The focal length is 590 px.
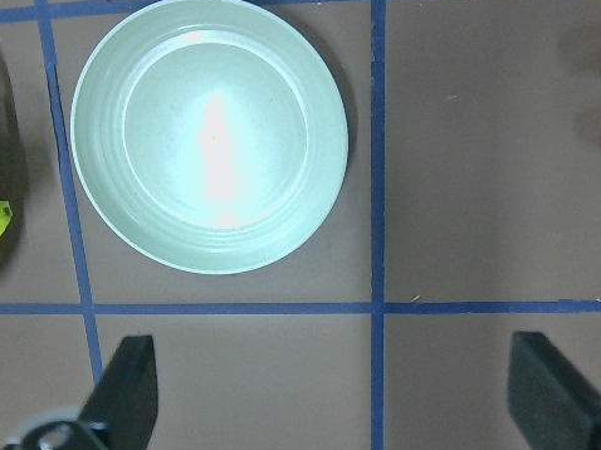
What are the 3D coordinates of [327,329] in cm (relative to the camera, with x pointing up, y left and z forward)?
(-8.4, -2.2, 47.7)

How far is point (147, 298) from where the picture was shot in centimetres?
47.9

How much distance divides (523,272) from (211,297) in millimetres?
242

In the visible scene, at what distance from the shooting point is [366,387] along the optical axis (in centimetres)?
49.2

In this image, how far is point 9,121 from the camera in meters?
0.440

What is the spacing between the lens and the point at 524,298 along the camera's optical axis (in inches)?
17.97

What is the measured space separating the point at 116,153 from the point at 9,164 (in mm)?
92

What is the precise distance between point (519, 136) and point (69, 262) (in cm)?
35.9

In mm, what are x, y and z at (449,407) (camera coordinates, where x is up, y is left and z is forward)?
(-151, -123, 493)

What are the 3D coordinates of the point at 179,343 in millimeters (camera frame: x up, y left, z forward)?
(-99, 101, 491)

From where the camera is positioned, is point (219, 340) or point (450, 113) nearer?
point (450, 113)

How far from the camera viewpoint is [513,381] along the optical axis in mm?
145

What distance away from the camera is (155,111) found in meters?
0.422

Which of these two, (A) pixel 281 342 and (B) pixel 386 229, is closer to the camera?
(B) pixel 386 229

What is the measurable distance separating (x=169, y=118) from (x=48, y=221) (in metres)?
0.135

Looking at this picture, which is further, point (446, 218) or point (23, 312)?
point (23, 312)

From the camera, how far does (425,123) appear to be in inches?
16.47

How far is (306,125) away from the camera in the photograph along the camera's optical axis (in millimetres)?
416

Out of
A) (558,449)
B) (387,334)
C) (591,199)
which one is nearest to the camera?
(558,449)

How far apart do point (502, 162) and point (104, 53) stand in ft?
0.949

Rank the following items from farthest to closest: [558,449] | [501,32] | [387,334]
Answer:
[387,334] > [501,32] > [558,449]

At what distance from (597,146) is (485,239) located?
0.330 ft

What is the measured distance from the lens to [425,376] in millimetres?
485
